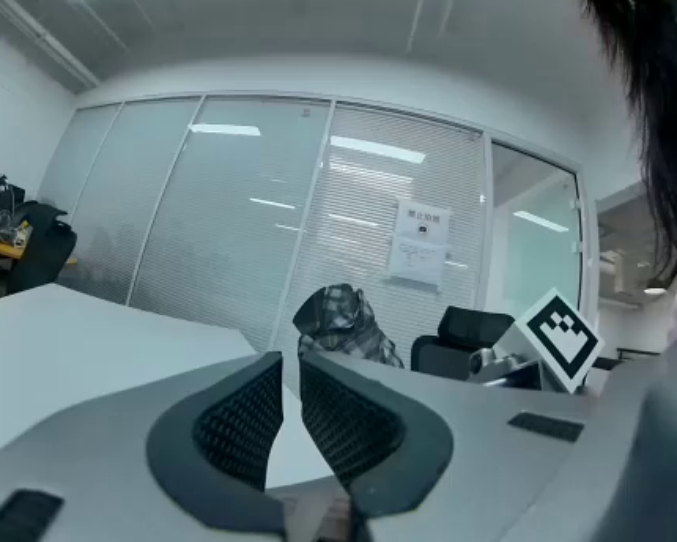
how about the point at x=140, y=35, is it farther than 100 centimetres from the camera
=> Yes
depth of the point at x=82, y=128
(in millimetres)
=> That's 1355 millimetres.
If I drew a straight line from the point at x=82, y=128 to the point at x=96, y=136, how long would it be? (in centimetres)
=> My estimate is 41.1 centimetres.
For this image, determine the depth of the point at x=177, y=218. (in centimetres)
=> The camera is 135.1 centimetres from the point at x=177, y=218.
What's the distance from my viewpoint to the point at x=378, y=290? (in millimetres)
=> Depth: 1360 millimetres.
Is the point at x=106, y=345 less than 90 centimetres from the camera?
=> Yes
